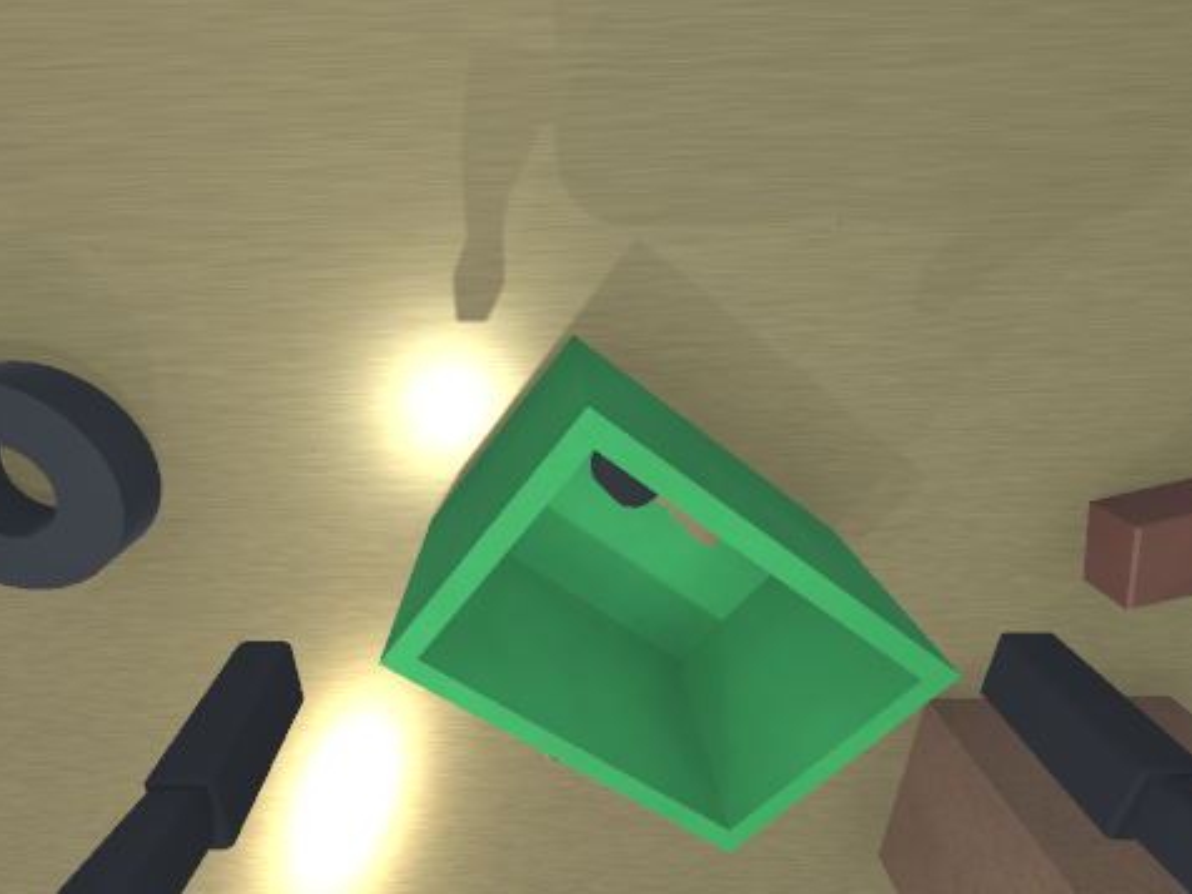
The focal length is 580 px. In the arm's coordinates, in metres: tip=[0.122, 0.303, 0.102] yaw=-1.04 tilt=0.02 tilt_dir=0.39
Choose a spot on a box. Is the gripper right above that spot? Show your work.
Box: pixel (1032, 832)
Spot straight below the gripper: (592, 427)
Error right in the picture ≈ 0.136 m
Error up in the picture ≈ -0.119 m
Picture right, in the arm's axes = (cos(yaw), sin(yaw)) = (cos(-1.04), sin(-1.04)) = (0.506, -0.862)
Picture up, in the arm's axes = (-sin(yaw), cos(yaw)) = (0.862, 0.506)
Move = error right × picture right + error up × picture up = 0.136 × (0.506, -0.862) + (-0.119) × (0.862, 0.506) = (-0.034, -0.177) m
New position = tip + move = (0.122, 0.303) + (-0.034, -0.177) = (0.088, 0.126) m
Length of the move = √((-0.034)² + (-0.177)²) = 0.180 m
Lined up (within 0.02 m)? 0.180 ≥ 0.02, so no
